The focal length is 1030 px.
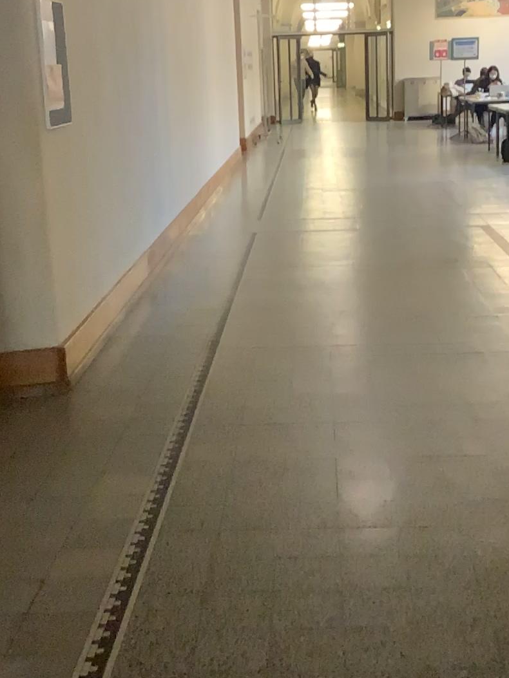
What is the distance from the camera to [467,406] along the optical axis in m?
4.47

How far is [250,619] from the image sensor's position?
290 centimetres

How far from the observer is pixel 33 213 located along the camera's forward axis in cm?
477

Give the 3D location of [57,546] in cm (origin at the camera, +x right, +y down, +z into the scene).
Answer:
(-63, 66, 337)

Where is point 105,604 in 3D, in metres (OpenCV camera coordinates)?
(-0.42, 0.76, 3.02)

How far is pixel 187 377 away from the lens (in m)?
4.96

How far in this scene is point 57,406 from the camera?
4674 mm

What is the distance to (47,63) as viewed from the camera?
4.71 metres

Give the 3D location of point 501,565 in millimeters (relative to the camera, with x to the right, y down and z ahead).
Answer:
(745, 683, 3125)

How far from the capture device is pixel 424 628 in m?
2.81

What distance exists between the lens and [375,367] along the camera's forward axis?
4986 mm

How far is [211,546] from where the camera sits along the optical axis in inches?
131
